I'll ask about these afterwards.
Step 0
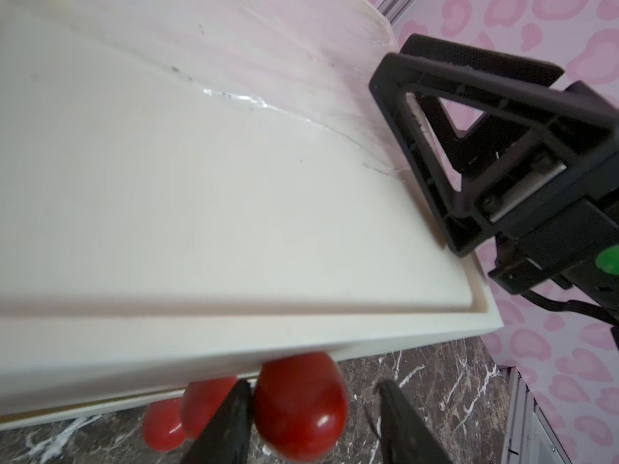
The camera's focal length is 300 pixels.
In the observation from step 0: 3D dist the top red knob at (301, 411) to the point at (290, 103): 90 mm
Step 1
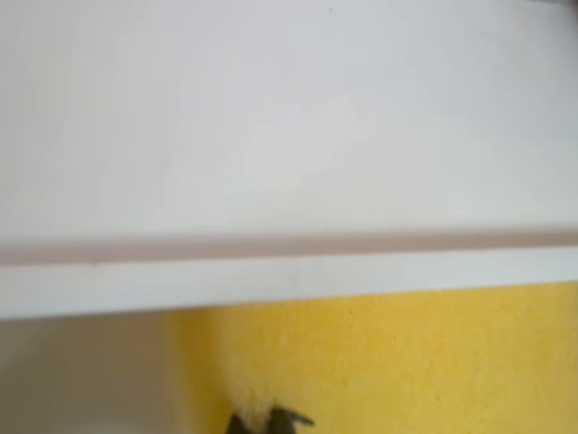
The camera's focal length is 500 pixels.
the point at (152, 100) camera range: 81 mm
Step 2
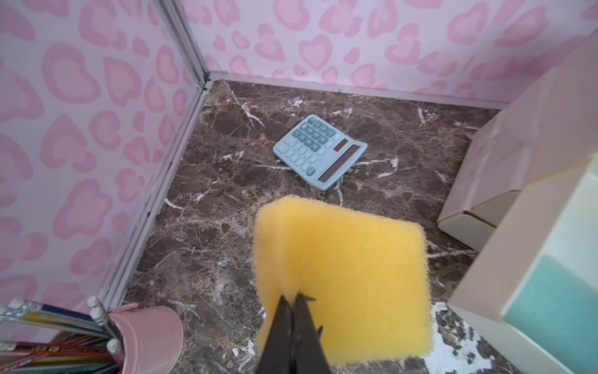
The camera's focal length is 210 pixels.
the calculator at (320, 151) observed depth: 394 mm
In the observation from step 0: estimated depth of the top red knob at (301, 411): 81 mm
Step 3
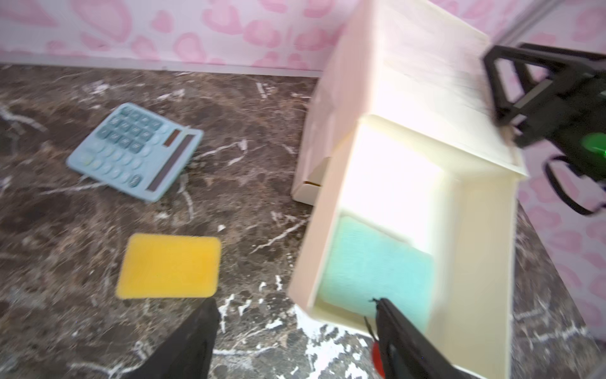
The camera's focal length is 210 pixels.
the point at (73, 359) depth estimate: 233 mm
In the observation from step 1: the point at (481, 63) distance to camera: 109 mm
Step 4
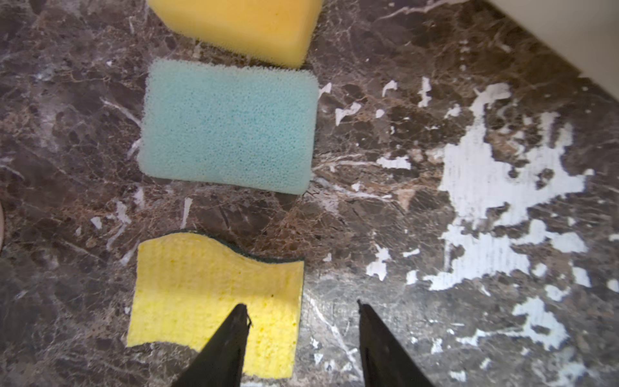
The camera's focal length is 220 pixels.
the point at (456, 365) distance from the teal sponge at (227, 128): 214 mm
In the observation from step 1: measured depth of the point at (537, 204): 106 mm
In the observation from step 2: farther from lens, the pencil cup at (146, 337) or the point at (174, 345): the point at (174, 345)
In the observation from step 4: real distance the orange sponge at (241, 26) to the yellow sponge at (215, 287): 155 mm
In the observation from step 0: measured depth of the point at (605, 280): 130 mm
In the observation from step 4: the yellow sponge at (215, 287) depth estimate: 139 mm
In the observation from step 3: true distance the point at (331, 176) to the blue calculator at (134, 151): 284 mm
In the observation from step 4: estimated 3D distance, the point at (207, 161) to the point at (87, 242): 127 mm
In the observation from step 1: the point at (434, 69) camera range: 104 mm
